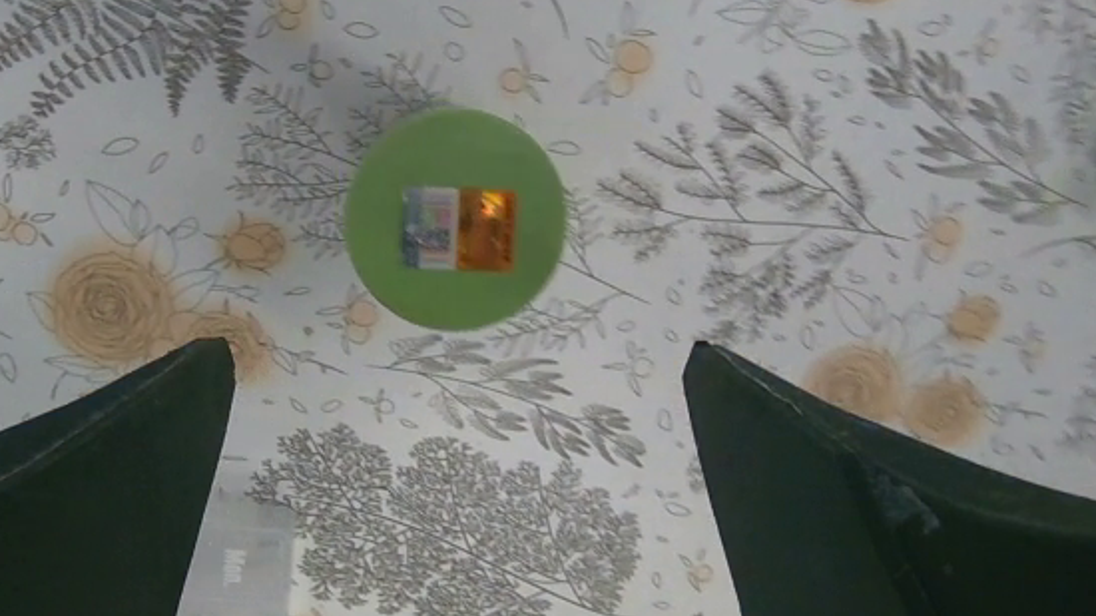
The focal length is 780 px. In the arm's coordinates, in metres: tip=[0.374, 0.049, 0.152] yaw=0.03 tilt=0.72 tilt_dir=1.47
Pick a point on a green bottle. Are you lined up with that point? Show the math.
Green bottle: at (457, 218)
Spot straight below the gripper: (447, 328)
Offset right in the picture ~ 0.003 m
Offset up in the picture ~ 0.025 m
Picture right, in the arm's axes = (cos(yaw), sin(yaw)) = (cos(0.03), sin(0.03)) = (1.000, 0.030)
Picture up, in the arm's axes = (-sin(yaw), cos(yaw)) = (-0.030, 1.000)
Move = offset right * picture right + offset up * picture up = 0.003 * (1.000, 0.030) + 0.025 * (-0.030, 1.000) = (0.002, 0.025) m
Goal = tip + move = (0.374, 0.049) + (0.002, 0.025) = (0.376, 0.074) m
Length of the move = sqrt(0.002**2 + 0.025**2) = 0.025 m
Lined up (within 0.02 m)? 0.025 >= 0.02, so no
